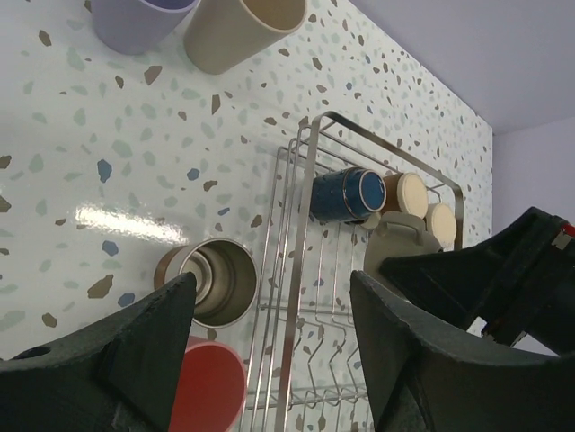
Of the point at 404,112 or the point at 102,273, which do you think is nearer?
the point at 102,273

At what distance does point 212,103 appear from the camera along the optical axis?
0.407 meters

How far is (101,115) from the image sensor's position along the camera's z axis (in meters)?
0.331

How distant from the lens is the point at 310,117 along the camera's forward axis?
1.654 ft

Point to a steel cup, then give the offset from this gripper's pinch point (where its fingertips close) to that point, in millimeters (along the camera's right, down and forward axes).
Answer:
[208, 279], offset (-84, 41, 233)

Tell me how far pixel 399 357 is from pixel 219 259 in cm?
28.8

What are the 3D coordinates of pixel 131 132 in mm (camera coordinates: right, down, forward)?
(-162, -86, 348)

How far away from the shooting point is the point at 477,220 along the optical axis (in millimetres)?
812

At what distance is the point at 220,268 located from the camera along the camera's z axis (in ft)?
1.195

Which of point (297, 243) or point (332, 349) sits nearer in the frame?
point (297, 243)

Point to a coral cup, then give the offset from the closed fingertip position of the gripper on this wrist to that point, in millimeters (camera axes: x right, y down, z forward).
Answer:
(208, 387), offset (-65, 122, 154)

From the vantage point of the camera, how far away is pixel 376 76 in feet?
2.016

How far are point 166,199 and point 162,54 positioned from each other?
0.157m

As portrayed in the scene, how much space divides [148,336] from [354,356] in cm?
47.1

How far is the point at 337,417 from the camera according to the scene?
0.484m

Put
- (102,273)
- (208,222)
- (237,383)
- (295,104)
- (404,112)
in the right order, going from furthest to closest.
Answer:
(404,112), (295,104), (208,222), (102,273), (237,383)

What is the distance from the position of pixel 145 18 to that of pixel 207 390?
314 mm

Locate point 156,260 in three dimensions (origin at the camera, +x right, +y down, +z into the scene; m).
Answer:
(-0.138, 0.042, 0.352)

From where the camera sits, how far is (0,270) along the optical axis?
276 mm
